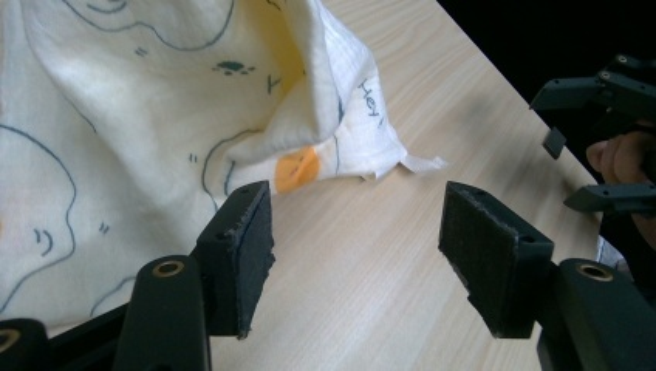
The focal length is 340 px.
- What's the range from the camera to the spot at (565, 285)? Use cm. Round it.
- Roughly 6 cm
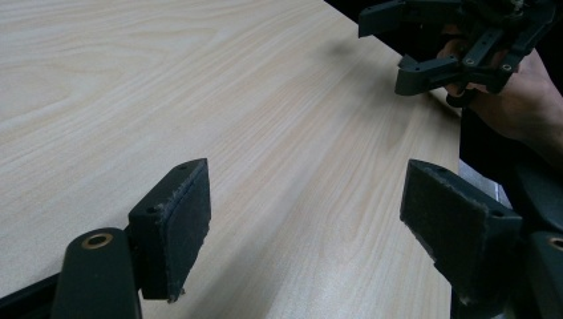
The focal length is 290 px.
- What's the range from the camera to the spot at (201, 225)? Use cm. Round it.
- Roughly 9 cm
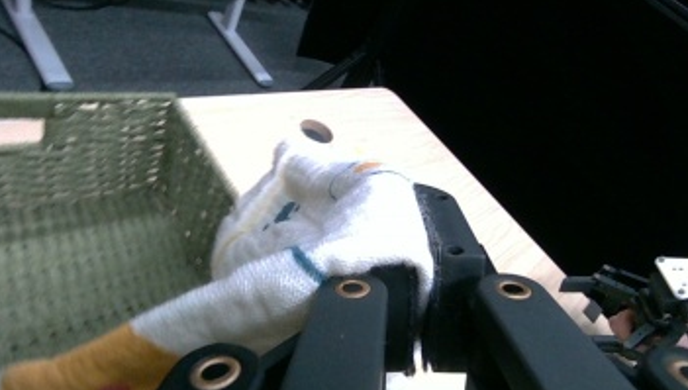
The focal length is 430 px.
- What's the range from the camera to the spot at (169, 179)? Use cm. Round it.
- Roughly 40 cm
